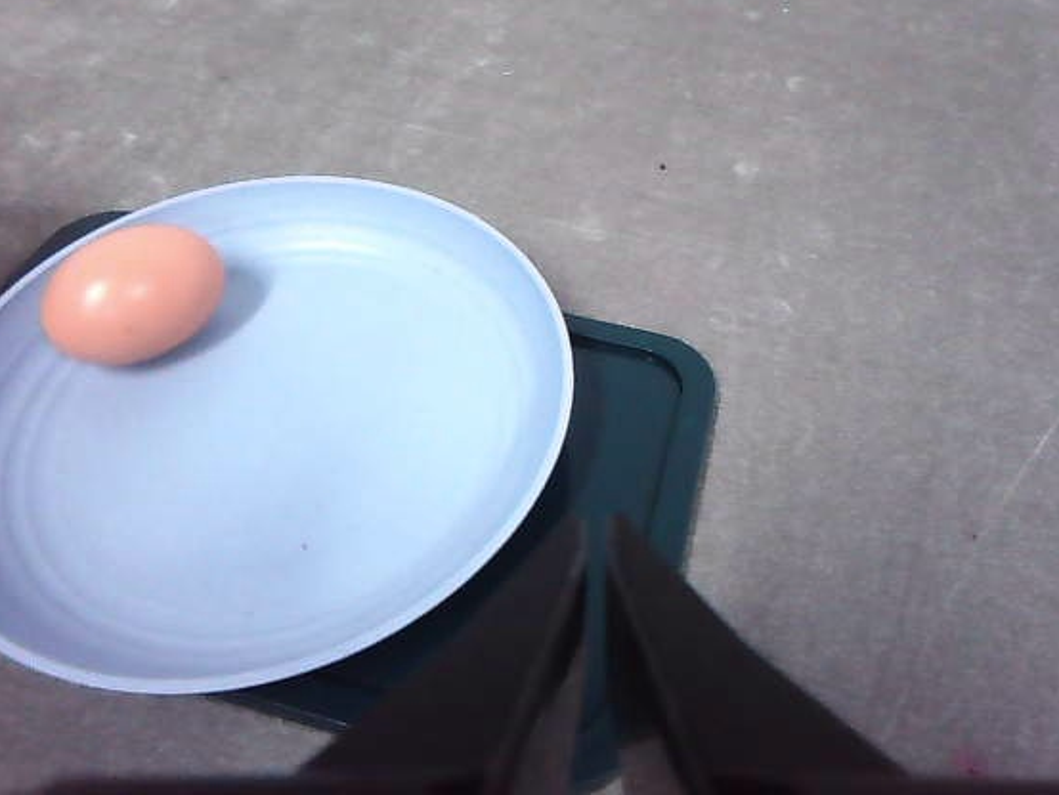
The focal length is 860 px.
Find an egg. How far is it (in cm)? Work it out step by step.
Location: (132, 289)
Edges: (104, 236), (163, 353)
Apparent size = sqrt((163 - 104)^2 + (353 - 236)^2) = 131 px
Physical size: about 4.3 cm
Depth = focal length * physical size / apparent size = 860 * 4.3 / 131 = 28.2 cm
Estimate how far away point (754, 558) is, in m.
0.281
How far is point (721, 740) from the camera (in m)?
0.070
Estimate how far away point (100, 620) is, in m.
0.244
